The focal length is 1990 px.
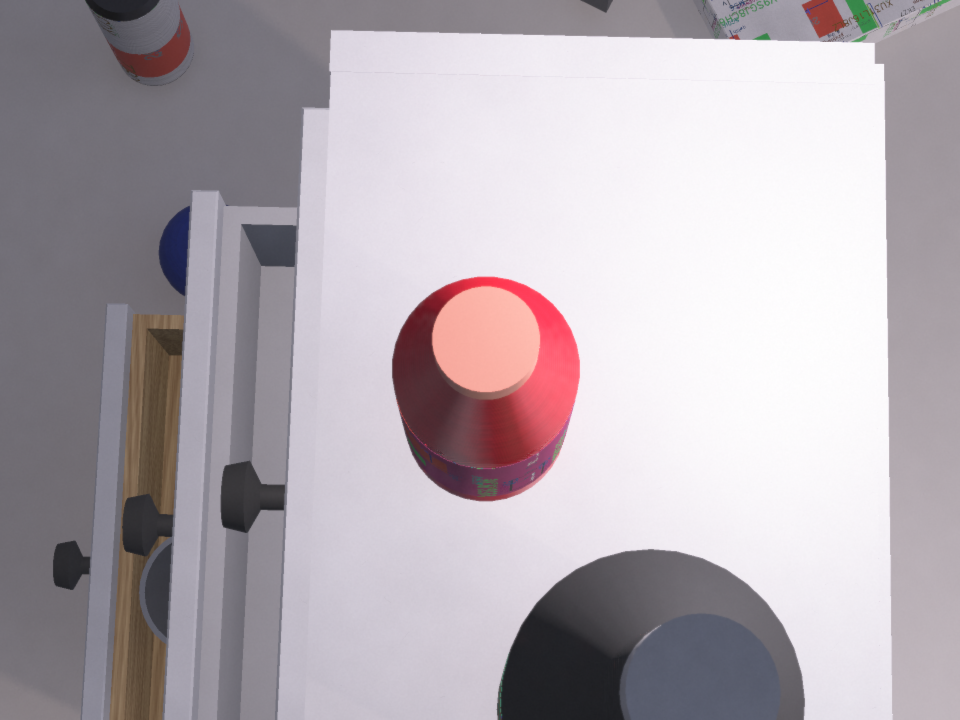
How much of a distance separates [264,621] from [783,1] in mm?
629

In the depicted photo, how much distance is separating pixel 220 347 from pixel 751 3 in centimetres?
60.5

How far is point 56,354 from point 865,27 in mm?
584

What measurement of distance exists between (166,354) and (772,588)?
1.884 ft

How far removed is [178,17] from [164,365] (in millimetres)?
257

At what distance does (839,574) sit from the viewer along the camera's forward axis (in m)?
0.69

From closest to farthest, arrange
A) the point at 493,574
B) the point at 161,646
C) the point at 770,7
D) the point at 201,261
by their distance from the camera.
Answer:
1. the point at 493,574
2. the point at 201,261
3. the point at 161,646
4. the point at 770,7

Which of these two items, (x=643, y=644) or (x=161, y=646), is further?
(x=161, y=646)

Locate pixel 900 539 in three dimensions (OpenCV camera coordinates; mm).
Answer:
(276, 118, 1305)

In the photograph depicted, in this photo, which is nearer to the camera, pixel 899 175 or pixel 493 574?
pixel 493 574

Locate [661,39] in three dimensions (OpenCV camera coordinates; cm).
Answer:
(6.6, -11.7, 72.4)

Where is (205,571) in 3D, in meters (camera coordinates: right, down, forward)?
(-0.117, 0.090, 0.845)

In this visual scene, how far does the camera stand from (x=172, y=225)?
1.29 m

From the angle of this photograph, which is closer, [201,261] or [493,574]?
[493,574]

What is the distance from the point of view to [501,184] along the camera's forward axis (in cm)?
71.5

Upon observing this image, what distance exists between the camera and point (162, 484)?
1.17 metres

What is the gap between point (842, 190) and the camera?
28.12 inches

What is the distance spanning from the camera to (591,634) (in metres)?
0.47

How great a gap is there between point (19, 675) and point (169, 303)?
0.26m

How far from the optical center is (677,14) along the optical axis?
1.37 metres

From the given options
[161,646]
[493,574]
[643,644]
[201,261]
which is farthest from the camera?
[161,646]

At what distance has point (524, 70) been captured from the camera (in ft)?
2.37

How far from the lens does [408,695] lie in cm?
68.2
